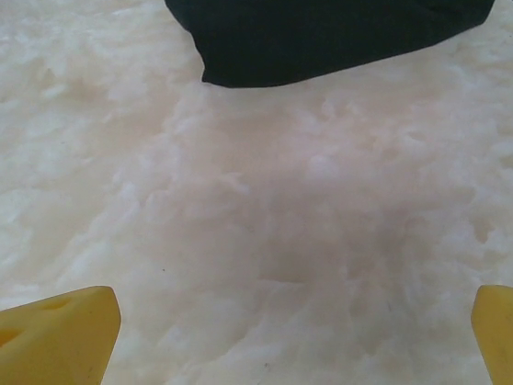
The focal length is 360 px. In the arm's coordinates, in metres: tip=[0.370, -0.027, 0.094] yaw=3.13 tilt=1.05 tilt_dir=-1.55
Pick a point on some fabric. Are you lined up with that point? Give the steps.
Fabric: pixel (274, 15)
Where the gripper would land if lowered vertically: (308, 350)
Error right in the image ≈ -0.013 m
Error up in the image ≈ 0.177 m
Image right, in the arm's axes = (cos(yaw), sin(yaw)) = (cos(3.13), sin(3.13)) = (-1.000, 0.012)
Image up, in the arm's axes = (-sin(yaw), cos(yaw)) = (-0.012, -1.000)
Move = error right * image right + error up * image up = -0.013 * (-1.000, 0.012) + 0.177 * (-0.012, -1.000) = (0.011, -0.177) m
Target = tip + move = (0.370, -0.027) + (0.011, -0.177) = (0.381, -0.204) m
Length of the move = sqrt(0.011^2 + (-0.177)^2) = 0.177 m
Lined up (within 0.02 m)? 0.177 >= 0.02, so no
